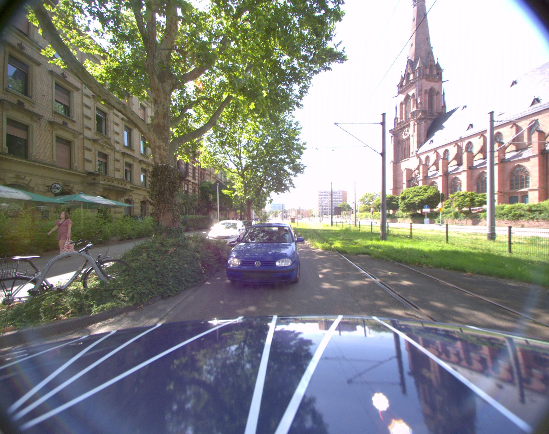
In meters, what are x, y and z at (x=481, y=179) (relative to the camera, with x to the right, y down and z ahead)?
(43.40, -8.40, 40.68)

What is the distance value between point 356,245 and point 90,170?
21.1 meters

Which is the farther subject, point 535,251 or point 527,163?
point 527,163

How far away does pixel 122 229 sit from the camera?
11966 mm

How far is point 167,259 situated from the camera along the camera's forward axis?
4796mm

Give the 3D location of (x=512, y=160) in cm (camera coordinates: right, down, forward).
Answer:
(4371, -1076, 3564)

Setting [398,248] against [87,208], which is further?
[87,208]

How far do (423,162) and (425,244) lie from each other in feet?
201

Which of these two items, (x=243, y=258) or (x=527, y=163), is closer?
(x=243, y=258)

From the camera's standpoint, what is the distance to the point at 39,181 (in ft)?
41.0

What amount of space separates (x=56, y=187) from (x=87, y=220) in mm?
6210

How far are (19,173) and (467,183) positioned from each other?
212 feet

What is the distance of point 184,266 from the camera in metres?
4.72

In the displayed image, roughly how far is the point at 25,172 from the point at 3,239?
853cm

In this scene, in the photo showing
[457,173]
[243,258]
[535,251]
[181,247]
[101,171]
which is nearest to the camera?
[243,258]

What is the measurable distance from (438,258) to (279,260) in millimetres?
6595

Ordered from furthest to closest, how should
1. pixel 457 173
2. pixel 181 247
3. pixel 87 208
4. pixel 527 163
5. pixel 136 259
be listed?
pixel 457 173 → pixel 527 163 → pixel 87 208 → pixel 181 247 → pixel 136 259

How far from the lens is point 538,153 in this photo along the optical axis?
106 feet

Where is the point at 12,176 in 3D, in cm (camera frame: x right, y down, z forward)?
(-1529, -248, 1121)

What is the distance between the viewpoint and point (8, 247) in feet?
22.8

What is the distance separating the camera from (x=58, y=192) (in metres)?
12.9

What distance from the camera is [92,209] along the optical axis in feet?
47.2

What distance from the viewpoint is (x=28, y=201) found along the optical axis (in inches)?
331
